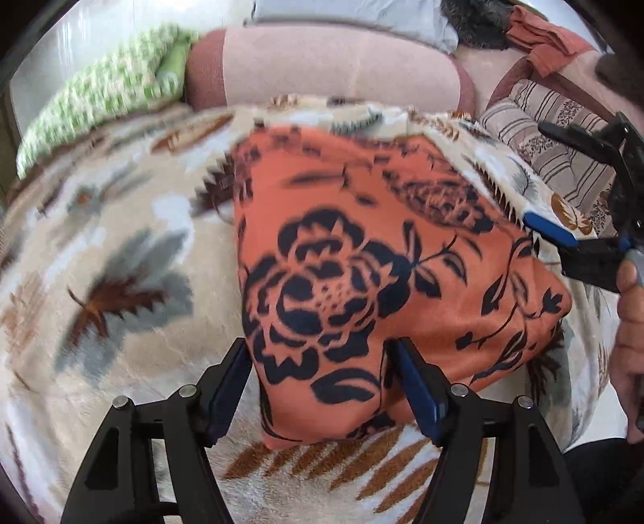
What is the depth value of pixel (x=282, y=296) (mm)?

98 mm.

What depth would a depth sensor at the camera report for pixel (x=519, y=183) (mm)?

340 mm.

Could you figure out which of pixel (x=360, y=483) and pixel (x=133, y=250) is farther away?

Pixel (x=133, y=250).

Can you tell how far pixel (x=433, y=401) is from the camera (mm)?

66 mm.

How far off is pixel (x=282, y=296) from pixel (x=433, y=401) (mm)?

69 mm.

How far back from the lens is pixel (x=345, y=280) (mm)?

99 mm.

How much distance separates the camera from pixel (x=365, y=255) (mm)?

105 mm.

